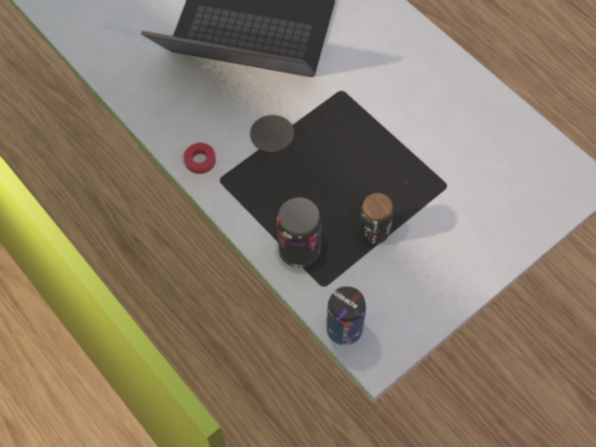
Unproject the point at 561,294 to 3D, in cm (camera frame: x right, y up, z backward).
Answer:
(71.9, -19.5, -249.8)

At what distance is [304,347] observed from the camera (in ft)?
7.979

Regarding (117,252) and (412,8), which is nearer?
(412,8)

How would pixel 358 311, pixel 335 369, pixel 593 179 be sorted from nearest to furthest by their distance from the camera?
pixel 358 311 → pixel 593 179 → pixel 335 369

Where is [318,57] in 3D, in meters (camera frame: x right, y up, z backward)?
(0.044, 0.364, -2.002)

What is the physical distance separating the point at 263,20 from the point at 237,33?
67 millimetres

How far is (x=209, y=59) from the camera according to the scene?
2.014 meters

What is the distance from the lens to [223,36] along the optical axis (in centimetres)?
203.0

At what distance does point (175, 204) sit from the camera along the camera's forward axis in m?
2.640

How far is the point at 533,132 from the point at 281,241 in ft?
1.996

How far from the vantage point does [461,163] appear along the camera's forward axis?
6.186 ft

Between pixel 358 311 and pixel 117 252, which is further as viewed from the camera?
pixel 117 252

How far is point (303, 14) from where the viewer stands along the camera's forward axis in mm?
2058

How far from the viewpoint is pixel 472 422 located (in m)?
2.334

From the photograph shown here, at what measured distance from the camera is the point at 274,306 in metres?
2.488

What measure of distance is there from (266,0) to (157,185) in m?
0.788

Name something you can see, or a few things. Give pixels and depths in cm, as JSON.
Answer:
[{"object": "jar", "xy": [345, 315], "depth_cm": 159.3}]

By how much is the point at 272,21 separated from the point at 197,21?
0.548 feet
